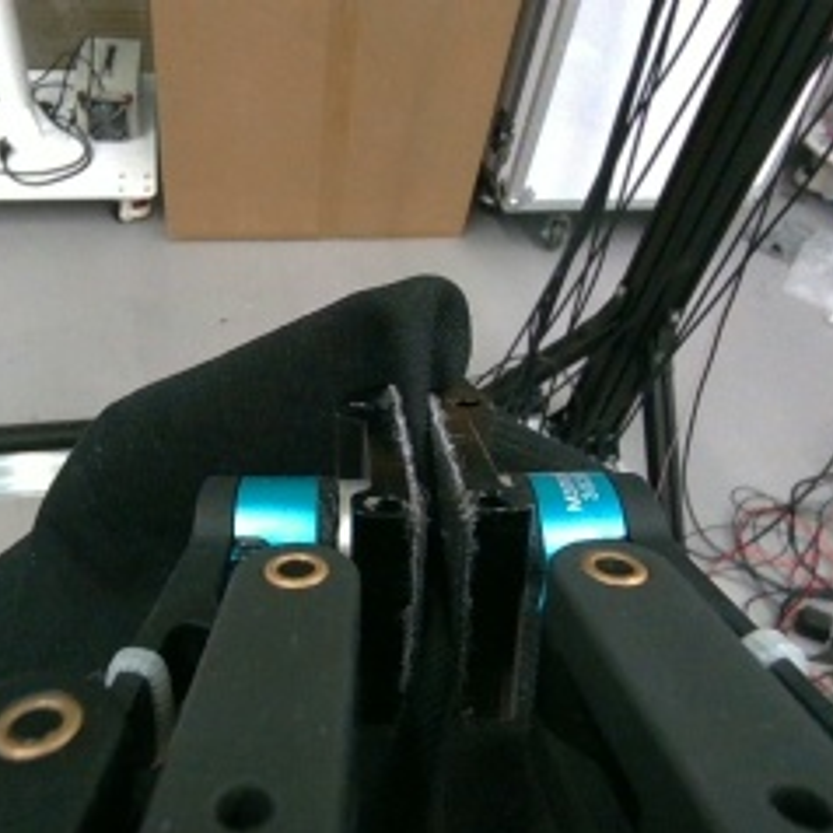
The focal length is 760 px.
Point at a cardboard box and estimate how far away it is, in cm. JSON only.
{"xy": [341, 113], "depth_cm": 165.7}
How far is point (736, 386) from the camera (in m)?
1.67
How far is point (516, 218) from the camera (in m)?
2.01
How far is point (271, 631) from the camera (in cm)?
6.2
